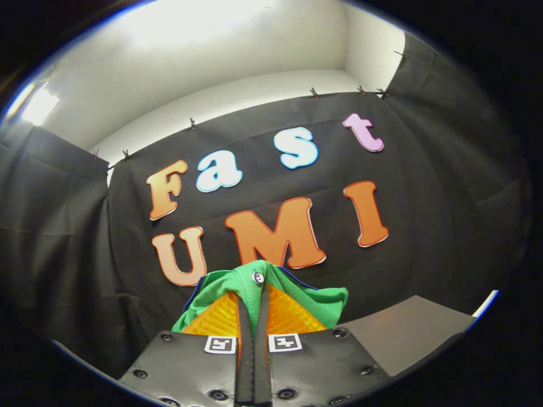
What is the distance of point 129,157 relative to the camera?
1059 millimetres

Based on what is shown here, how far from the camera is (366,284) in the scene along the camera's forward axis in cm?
67.1

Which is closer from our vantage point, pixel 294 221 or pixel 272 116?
pixel 294 221

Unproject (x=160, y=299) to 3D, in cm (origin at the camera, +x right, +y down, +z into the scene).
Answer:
(-58.1, 59.9, 71.2)

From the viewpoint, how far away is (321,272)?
27.87 inches

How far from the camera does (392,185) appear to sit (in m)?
0.80

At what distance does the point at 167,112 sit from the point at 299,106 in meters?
1.50

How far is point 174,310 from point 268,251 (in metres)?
0.64

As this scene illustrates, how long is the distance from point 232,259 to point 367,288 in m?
0.65

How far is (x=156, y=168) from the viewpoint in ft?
3.23

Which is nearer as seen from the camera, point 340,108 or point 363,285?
point 363,285

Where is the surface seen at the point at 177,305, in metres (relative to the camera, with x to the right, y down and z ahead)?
(-0.470, 0.610, 0.702)

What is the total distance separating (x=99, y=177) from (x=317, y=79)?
7.791ft

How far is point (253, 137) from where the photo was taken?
97.5 centimetres

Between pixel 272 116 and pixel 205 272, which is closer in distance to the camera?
pixel 205 272

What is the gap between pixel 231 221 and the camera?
79.8 centimetres

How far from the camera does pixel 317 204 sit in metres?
0.79

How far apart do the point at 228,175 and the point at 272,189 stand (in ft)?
0.80

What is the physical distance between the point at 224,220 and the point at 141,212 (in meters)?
0.56

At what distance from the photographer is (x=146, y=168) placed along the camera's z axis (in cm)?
99.4

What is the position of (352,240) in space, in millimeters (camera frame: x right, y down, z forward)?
(360, 184, 736)
